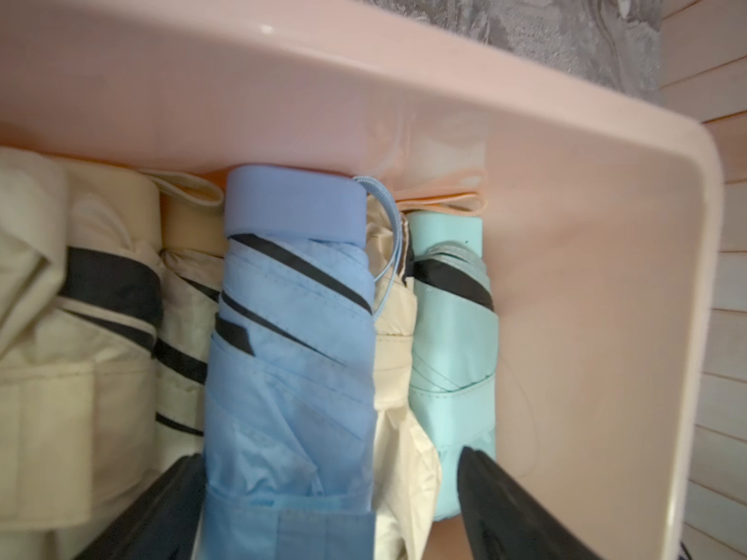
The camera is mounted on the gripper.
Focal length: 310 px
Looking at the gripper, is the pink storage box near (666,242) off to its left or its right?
right
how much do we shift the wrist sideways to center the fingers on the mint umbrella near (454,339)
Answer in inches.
2 inches to the right
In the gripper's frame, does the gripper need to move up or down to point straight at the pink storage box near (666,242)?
up
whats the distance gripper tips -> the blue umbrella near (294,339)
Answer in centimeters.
4 centimeters
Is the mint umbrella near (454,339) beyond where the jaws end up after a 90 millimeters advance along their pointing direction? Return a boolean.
false
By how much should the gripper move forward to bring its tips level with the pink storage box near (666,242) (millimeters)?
50 millimeters
